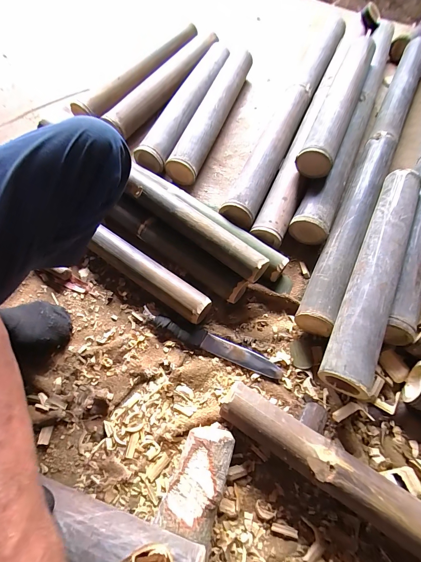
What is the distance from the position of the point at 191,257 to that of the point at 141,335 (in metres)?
0.18

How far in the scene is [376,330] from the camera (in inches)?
16.95

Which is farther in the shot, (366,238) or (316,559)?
(366,238)

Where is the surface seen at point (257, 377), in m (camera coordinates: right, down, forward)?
(0.085, 0.175, 0.509)

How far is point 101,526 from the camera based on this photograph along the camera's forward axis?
342 mm

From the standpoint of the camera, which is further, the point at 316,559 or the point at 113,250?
the point at 113,250

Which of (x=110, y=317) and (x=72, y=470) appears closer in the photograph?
(x=72, y=470)

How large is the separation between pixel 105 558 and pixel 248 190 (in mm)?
615

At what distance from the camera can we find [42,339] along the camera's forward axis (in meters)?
0.52

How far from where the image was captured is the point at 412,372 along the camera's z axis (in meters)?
0.49

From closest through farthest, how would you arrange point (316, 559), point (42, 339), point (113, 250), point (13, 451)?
point (13, 451) < point (316, 559) < point (42, 339) < point (113, 250)

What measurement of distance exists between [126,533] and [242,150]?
32.54 inches

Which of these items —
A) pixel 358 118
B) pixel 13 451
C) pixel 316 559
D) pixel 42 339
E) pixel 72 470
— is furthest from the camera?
pixel 358 118

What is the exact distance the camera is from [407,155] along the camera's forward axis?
786 mm

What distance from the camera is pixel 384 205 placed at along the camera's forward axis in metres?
0.56

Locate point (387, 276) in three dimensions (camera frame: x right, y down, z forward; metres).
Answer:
(0.298, -0.007, 0.474)

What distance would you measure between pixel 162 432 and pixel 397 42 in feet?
4.33

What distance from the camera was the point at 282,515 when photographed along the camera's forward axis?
42.2cm

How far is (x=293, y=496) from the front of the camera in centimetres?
43.0

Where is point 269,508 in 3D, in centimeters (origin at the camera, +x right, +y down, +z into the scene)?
(8.9, 34.4, 42.5)

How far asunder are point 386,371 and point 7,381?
1.821 ft

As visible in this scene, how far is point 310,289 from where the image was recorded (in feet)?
1.73

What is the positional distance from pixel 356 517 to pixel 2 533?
0.44m
